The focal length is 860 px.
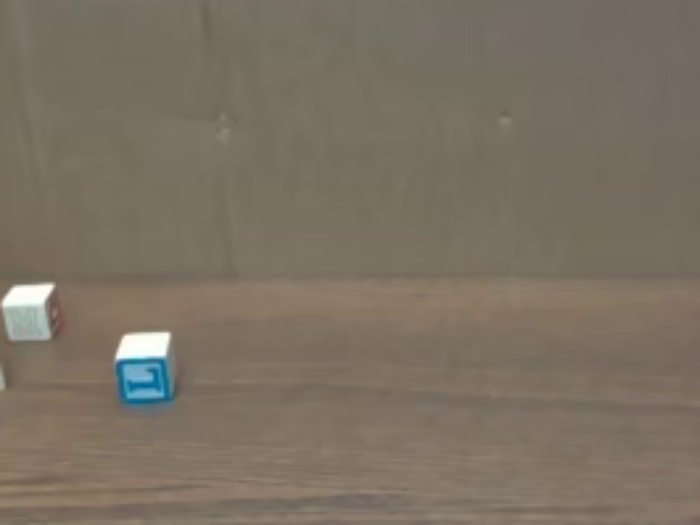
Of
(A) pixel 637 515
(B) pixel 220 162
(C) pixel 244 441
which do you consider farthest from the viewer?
(B) pixel 220 162

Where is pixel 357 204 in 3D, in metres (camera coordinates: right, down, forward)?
(0.003, -0.041, 0.620)

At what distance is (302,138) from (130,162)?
0.131 m

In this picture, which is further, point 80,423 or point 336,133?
point 336,133

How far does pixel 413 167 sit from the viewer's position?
605mm

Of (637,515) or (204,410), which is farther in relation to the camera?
(204,410)

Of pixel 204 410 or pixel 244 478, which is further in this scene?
pixel 204 410

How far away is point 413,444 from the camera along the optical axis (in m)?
0.440

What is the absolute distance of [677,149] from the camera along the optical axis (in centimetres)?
58.4

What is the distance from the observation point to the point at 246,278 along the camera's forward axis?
0.647m

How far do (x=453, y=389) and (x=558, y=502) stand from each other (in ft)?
0.351

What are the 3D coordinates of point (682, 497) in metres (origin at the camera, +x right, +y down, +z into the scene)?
(0.147, 0.106, 0.399)

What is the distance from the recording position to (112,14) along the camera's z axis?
0.586 meters

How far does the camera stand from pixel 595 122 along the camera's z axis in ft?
1.912

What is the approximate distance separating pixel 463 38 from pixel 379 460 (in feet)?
0.934

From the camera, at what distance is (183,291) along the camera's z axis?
630 mm

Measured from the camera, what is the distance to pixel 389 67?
1.907 ft

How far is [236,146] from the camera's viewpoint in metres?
0.613

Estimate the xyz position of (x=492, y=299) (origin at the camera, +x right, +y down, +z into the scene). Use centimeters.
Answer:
(9.3, 2.6, 59.4)

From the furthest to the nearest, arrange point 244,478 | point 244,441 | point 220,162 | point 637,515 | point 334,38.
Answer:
1. point 220,162
2. point 334,38
3. point 244,441
4. point 244,478
5. point 637,515

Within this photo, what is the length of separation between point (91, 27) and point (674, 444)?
0.450 metres

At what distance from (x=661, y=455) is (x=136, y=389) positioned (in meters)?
0.276

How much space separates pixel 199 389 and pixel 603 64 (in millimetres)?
321
